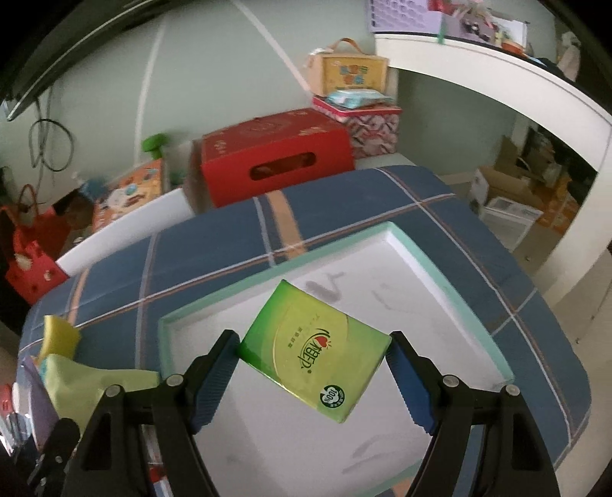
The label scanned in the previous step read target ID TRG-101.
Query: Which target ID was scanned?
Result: TRG-101
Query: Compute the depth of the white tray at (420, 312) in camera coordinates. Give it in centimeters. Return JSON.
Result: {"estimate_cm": 23}
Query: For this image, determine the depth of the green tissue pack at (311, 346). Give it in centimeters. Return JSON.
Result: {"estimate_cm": 10}
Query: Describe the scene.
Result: A two-fingered gripper holds a green packet above a white board or tray with a pale green rim, on a table with a blue striped covering. Boxes and a red bag sit along the back and left of the table, with yellow and pale green items at the lower left. Cardboard boxes are on the floor beyond it at the right.
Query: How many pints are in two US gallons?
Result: There are 16 US pints in two US gallons.
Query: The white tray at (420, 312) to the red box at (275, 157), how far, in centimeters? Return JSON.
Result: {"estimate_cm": 40}
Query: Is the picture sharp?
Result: It is a little soft and hazy, but the main objects are still easy to make out.
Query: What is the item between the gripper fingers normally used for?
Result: It looks like a pack of tissues, normally used for wiping hands, faces or noses.
